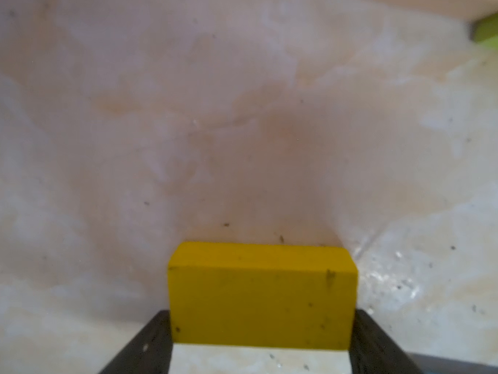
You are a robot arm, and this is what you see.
> Give me the longest visible dimension of the yellow brick at pixel (251, 295).
(A) 6.0 centimetres
(B) 10.1 centimetres
(A) 6.0 centimetres
